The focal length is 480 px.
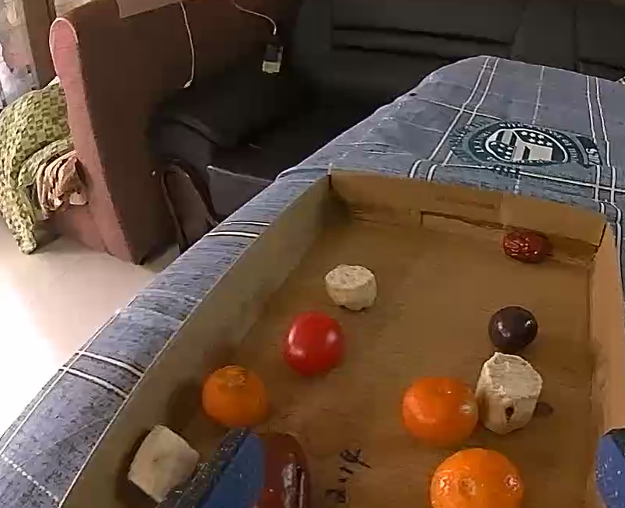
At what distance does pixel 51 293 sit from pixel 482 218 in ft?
5.720

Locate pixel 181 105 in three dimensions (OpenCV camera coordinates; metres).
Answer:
(-0.419, -0.453, 1.393)

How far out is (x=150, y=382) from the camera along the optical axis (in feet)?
0.685

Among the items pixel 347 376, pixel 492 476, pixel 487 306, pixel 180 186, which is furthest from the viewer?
pixel 180 186

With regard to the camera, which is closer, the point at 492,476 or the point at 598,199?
the point at 492,476

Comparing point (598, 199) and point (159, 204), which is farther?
point (159, 204)

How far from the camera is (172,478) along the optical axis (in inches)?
7.16

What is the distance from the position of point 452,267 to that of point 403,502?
16.2 centimetres

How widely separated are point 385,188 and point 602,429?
0.216 metres

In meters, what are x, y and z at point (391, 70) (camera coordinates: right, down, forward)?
(0.223, -0.582, 1.422)

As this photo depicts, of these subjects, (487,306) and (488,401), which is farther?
(487,306)

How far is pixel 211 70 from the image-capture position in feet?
4.958

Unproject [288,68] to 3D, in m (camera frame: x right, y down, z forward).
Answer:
(-0.109, -0.646, 1.602)

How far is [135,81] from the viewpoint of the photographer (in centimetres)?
133.1

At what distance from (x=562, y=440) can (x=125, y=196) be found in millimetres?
1519

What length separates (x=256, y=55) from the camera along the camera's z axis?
1.605 meters

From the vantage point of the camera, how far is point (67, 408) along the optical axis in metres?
0.237

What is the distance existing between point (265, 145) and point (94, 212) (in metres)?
0.692

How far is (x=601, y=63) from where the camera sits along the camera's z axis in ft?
3.528

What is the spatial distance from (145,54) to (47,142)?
28.00 inches

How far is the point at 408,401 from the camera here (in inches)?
7.54

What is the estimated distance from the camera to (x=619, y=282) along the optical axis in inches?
8.52

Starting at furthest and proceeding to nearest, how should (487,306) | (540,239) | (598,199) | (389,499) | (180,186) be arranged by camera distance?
(180,186) → (598,199) → (540,239) → (487,306) → (389,499)
